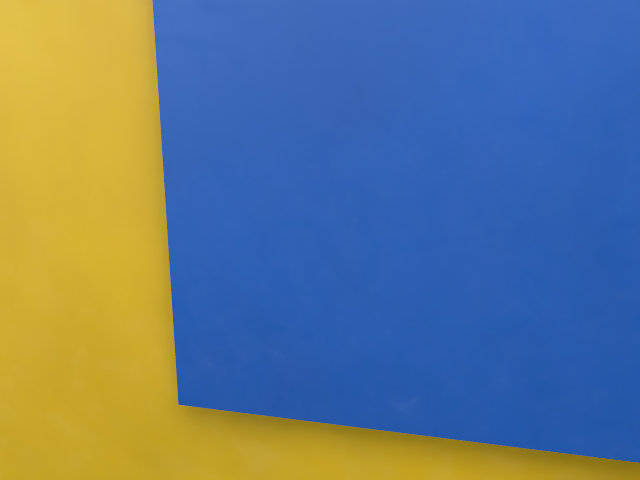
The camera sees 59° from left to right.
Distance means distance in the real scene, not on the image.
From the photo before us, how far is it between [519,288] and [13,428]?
768mm

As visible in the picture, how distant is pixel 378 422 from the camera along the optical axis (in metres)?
0.693

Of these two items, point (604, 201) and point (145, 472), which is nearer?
point (604, 201)

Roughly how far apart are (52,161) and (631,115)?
66.6cm

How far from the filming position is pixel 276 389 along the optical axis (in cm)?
70.6

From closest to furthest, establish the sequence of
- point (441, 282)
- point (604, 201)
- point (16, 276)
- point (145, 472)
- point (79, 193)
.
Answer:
point (604, 201)
point (441, 282)
point (79, 193)
point (16, 276)
point (145, 472)

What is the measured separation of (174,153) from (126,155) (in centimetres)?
9.6

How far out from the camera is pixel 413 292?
2.087 feet

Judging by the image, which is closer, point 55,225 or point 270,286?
point 270,286

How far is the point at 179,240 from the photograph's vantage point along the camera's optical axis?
26.37 inches

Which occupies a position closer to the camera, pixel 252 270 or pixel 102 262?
pixel 252 270

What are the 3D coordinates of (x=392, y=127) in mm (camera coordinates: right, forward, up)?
(76, 588, 117)

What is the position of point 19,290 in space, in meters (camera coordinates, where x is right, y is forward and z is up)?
(-0.420, 0.787, -0.071)

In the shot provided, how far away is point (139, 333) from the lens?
0.772m

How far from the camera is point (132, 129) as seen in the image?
68.8 cm

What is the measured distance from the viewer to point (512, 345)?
633 millimetres

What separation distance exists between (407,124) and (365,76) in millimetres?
65

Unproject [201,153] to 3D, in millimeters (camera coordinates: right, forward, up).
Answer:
(-133, 633, 97)

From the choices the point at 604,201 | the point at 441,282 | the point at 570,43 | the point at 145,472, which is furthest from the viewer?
the point at 145,472

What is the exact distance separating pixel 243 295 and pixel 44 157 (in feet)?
1.034

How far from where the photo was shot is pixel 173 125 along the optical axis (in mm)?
630

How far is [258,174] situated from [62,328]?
0.390m

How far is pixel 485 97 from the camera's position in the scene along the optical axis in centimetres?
56.3
